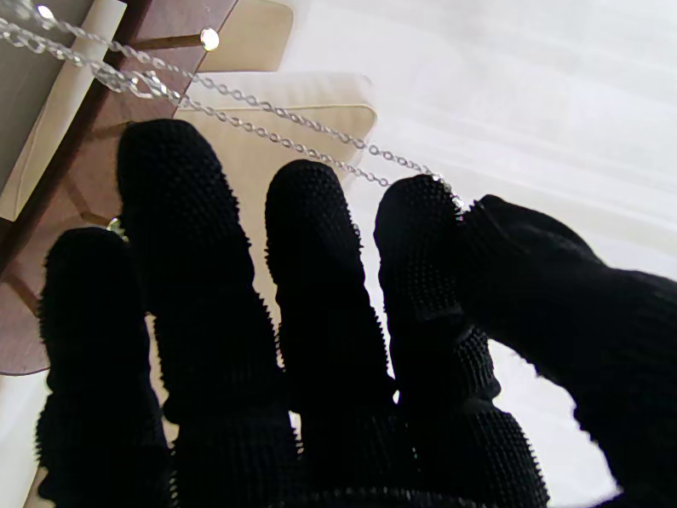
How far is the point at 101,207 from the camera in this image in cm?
21.7

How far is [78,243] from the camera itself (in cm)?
9.4

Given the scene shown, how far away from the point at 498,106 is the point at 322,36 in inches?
6.58

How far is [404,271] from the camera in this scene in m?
0.098

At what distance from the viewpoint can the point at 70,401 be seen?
8.9 centimetres

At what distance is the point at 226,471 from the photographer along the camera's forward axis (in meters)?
0.079

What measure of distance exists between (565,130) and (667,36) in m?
0.128

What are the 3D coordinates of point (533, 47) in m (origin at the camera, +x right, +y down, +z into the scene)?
(0.171, -0.182, 0.411)

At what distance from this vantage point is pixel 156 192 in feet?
0.261

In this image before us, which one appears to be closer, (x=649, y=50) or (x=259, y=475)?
(x=259, y=475)

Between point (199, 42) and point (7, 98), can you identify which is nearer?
point (199, 42)

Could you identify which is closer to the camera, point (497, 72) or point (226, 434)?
point (226, 434)

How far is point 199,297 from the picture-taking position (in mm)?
82

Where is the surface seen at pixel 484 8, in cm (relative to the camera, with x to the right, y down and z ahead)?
(12.9, -21.8, 41.5)

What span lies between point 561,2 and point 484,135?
0.458 feet

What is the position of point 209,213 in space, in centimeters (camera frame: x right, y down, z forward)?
(-2.3, -0.7, 8.2)

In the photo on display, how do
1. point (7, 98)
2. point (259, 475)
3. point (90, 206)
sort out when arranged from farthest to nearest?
1. point (7, 98)
2. point (90, 206)
3. point (259, 475)

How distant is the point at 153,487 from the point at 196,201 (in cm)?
5.4

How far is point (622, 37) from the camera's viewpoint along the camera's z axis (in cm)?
41.1

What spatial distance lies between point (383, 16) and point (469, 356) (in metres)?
0.390

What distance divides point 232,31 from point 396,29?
0.146 meters

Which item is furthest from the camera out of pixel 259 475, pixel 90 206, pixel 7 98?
pixel 7 98

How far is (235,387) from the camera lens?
82 millimetres
